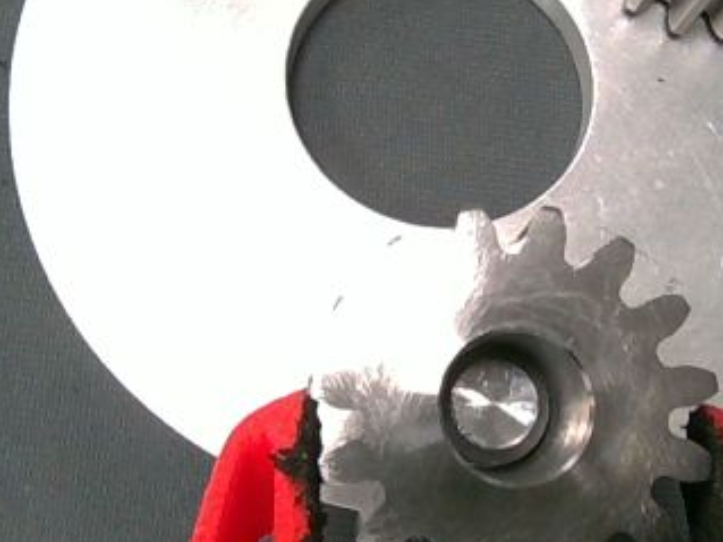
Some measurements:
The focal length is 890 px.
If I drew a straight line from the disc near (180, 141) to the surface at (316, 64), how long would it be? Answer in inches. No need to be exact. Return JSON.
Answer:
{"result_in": 1}
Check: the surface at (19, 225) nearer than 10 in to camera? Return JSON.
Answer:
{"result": true}
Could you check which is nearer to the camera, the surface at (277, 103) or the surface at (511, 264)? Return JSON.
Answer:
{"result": "surface at (511, 264)"}
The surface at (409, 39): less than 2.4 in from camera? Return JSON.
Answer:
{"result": false}
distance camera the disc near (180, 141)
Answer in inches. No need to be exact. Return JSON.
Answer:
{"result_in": 5}
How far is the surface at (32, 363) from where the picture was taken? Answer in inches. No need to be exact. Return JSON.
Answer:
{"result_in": 5}
